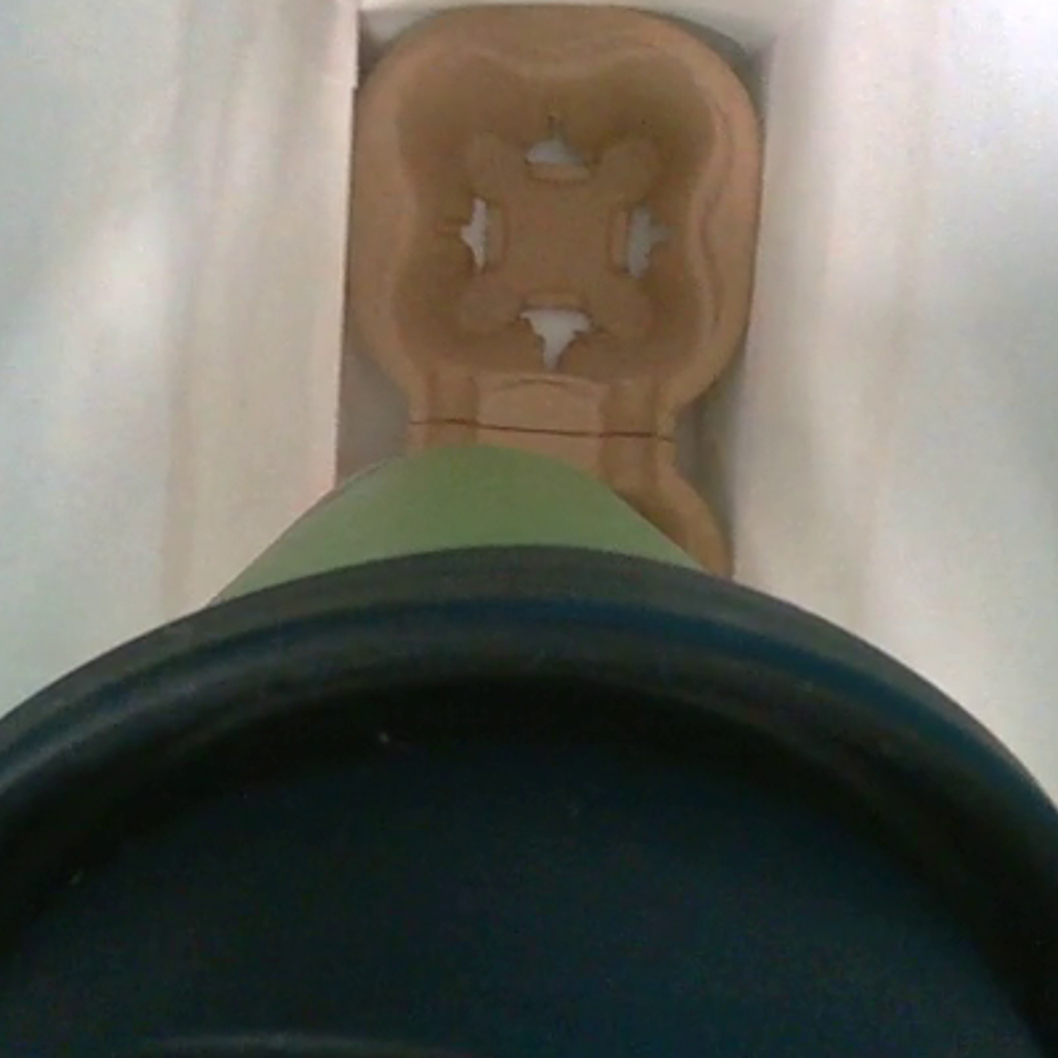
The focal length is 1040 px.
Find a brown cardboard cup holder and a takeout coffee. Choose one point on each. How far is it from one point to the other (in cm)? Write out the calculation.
Brown cardboard cup holder: at (552, 232), depth: about 29.5 cm
Takeout coffee: at (473, 868), depth: about 5.3 cm
Gap in the image plane: about 9.3 cm
Depth gap = 29.5 - 5.3 = 24.2 cm
Straight-line distance = sqrt(gap in the image plane^2 + depth gap^2) = sqrt(9.3^2 + 24.2^2) = 25.9 cm
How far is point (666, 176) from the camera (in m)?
0.28
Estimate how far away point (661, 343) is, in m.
0.28
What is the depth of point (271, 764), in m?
0.06
